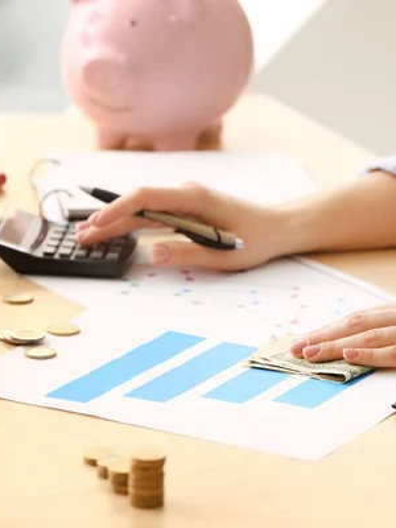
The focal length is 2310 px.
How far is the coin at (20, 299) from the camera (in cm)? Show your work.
Edge pixels: (2, 298), (34, 298)
Physical size: about 2.6 cm
Apparent size = 34 - 2 = 32 px
Distance = focal length * physical size / apparent size = 2310 * 2.6 / 32 = 187.7 cm
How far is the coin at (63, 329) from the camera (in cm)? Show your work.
Edge pixels: (46, 329), (80, 329)
Physical size: about 2.7 cm
Apparent size = 80 - 46 = 34 px
Distance = focal length * physical size / apparent size = 2310 * 2.7 / 34 = 183.4 cm
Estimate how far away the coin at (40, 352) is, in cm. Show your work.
Edge pixels: (24, 352), (56, 352)
Physical size: about 2.4 cm
Apparent size = 56 - 24 = 32 px
Distance = focal length * physical size / apparent size = 2310 * 2.4 / 32 = 173.2 cm
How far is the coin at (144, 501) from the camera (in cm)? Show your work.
Edge pixels: (130, 501), (163, 501)
Physical size: about 2.3 cm
Apparent size = 163 - 130 = 33 px
Distance = focal length * physical size / apparent size = 2310 * 2.3 / 33 = 161.0 cm
